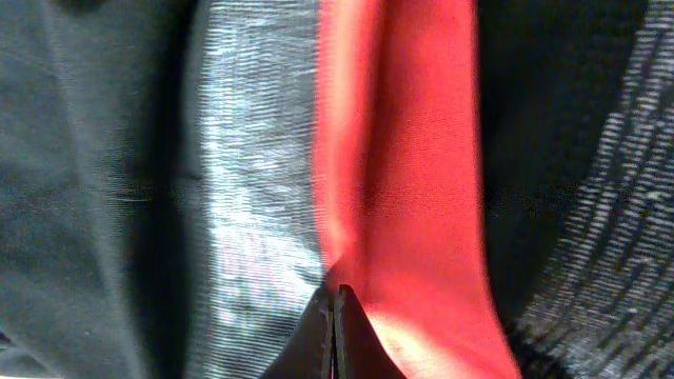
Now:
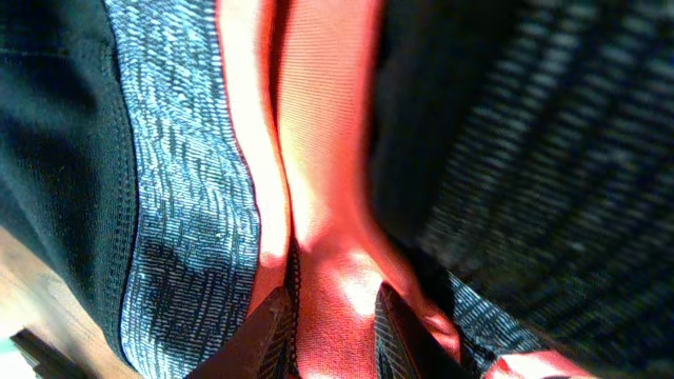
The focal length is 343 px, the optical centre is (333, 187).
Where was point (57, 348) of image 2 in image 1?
out of view
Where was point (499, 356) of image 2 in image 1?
out of view
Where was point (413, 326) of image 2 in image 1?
on the gripper
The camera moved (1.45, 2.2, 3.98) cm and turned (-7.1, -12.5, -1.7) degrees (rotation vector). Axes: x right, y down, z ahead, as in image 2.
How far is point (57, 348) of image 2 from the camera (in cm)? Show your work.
Match in image 1: out of view, so can't triangulate
Estimated depth ≈ 47.3 cm
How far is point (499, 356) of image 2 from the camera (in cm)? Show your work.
Match in image 1: out of view, so can't triangulate
Estimated depth ≈ 9.2 cm
